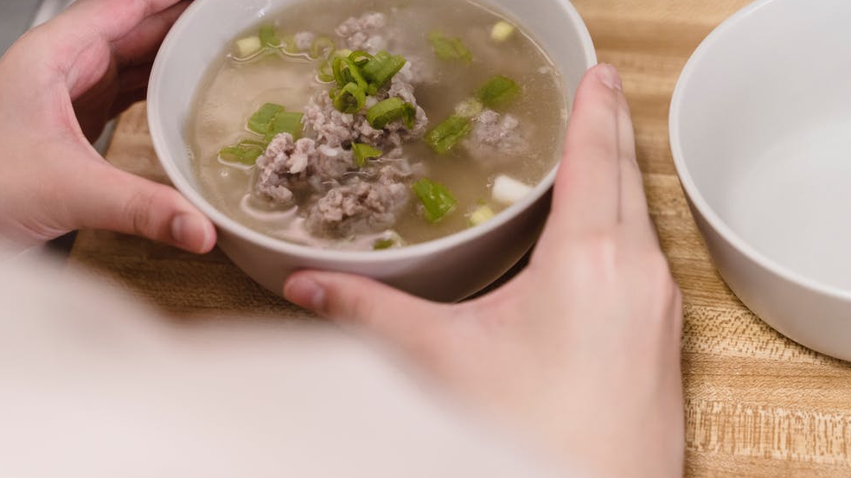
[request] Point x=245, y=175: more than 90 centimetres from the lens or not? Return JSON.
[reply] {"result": false}
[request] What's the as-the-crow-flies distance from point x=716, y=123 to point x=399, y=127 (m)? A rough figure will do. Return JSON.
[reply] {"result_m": 0.12}
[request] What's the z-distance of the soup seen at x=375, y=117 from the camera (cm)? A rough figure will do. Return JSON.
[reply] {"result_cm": 49}
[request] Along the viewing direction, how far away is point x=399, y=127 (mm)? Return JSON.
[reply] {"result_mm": 496}
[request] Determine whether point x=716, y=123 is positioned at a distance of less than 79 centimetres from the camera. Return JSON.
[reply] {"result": true}
